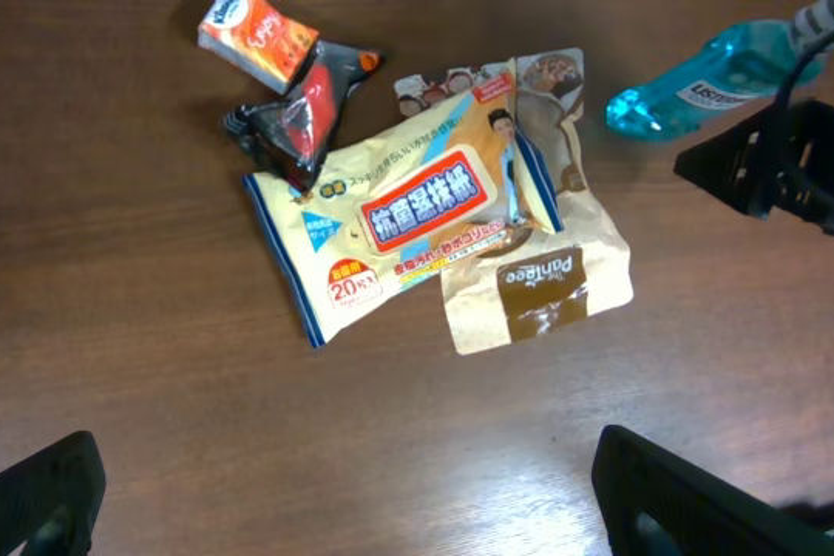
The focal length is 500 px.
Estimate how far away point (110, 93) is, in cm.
36.6
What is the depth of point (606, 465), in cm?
9.2
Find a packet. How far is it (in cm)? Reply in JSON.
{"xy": [263, 40], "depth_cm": 35.9}
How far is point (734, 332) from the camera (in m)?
0.465
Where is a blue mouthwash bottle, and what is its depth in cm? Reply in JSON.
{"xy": [732, 74], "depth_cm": 34.3}
